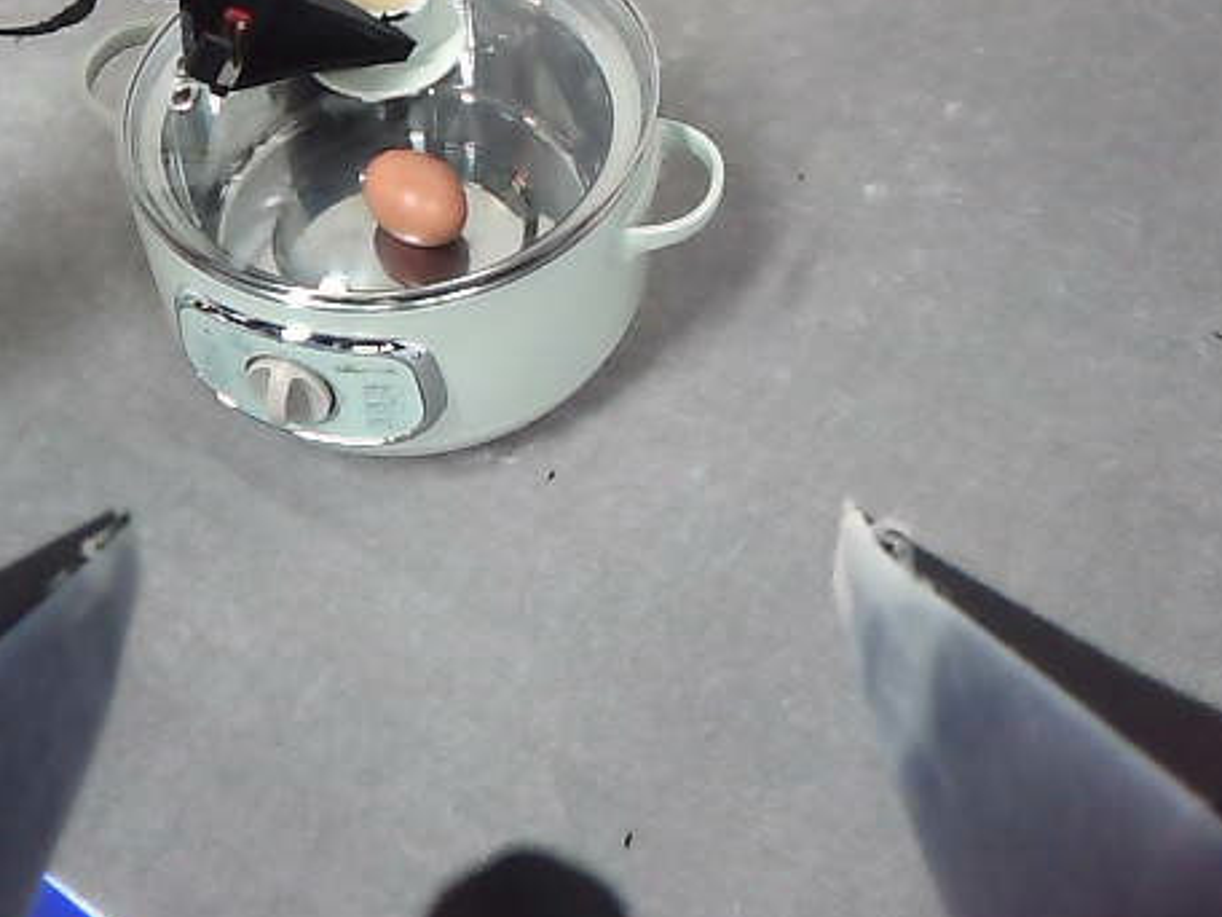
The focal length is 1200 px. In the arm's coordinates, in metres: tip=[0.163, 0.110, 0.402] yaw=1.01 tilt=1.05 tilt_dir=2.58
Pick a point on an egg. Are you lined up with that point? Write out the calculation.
Egg: at (416, 197)
Spot straight below the gripper: below the picture
Error right in the picture ≈ -0.042 m
Error up in the picture ≈ 0.329 m
Picture right, in the arm's axes = (cos(yaw), sin(yaw)) = (cos(1.01), sin(1.01)) = (0.532, 0.847)
Picture up, in the arm's axes = (-sin(yaw), cos(yaw)) = (-0.847, 0.532)
Move = error right * picture right + error up * picture up = -0.042 * (0.532, 0.847) + 0.329 * (-0.847, 0.532) = (-0.301, 0.139) m
Goal = tip + move = (0.163, 0.110) + (-0.301, 0.139) = (-0.138, 0.249) m
Distance to move = sqrt((-0.301)^2 + 0.139^2) = 0.332 m
Lined up (within 0.02 m)? 0.332 >= 0.02, so no
